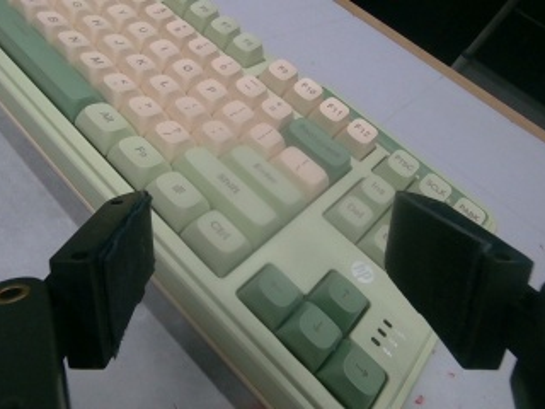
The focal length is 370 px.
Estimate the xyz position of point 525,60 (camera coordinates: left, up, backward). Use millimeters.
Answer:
(-902, 517, -1401)

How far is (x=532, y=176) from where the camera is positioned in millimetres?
324

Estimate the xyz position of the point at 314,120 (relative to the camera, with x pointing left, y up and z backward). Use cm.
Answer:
(-2.2, 4.5, -20.2)

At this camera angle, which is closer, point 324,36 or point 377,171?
point 377,171

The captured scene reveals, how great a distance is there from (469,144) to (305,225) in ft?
0.74

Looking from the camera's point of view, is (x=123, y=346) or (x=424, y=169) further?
(x=424, y=169)

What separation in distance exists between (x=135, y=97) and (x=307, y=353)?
129 mm

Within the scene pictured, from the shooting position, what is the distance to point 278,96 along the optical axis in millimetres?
208

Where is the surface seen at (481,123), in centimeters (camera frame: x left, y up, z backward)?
(-18.9, 7.4, -35.3)

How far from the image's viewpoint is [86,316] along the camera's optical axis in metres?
0.07

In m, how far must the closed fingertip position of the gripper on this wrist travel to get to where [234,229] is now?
0.03

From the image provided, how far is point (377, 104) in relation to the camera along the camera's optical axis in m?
0.31

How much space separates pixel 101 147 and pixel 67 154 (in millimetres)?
14

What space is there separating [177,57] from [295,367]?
162mm

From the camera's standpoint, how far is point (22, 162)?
6.11 inches

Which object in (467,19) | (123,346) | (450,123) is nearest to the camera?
(123,346)

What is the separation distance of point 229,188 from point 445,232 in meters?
0.09

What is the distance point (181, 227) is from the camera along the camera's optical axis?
13.8 centimetres

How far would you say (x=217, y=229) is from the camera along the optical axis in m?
0.14

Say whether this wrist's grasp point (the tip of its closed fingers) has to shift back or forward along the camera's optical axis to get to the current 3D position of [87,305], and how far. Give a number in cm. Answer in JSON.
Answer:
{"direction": "back", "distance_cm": 4.8}

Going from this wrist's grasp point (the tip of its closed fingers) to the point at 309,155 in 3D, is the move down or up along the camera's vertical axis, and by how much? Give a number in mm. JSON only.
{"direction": "up", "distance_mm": 30}

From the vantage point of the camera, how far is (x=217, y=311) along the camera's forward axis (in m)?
0.13

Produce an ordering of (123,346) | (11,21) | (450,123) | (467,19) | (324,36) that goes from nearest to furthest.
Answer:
(123,346)
(11,21)
(450,123)
(324,36)
(467,19)

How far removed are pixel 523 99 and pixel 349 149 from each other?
5.217 feet

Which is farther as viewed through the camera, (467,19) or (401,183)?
(467,19)

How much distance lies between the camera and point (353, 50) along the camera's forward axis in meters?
0.36

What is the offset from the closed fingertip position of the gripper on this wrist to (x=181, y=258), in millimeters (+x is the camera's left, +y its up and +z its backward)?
(32, -13, -20)
